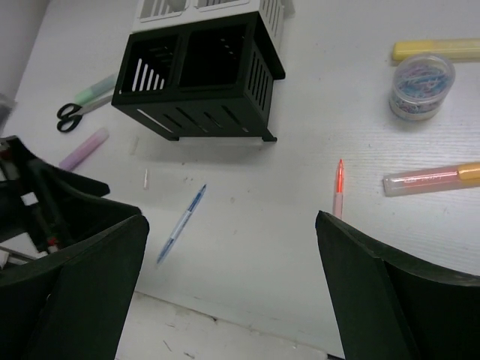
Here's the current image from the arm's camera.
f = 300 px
[request] Suppose the robot picks up the blue-tipped grey pen at [185, 217], then the orange pen at [339, 184]. Which way does its hand move between the picks, left or right?
[reply] right
[request] If you guide a person facing the camera toward the orange pen at [339, 184] by clock directions, with 12 straight ahead, is it closer to 9 o'clock or 3 o'clock?
[reply] 9 o'clock
[request] If the gripper and the blue-tipped grey pen at [185, 217] were listed in the camera's left-to-right order, would the blue-tipped grey pen at [185, 217] come last?
[reply] no
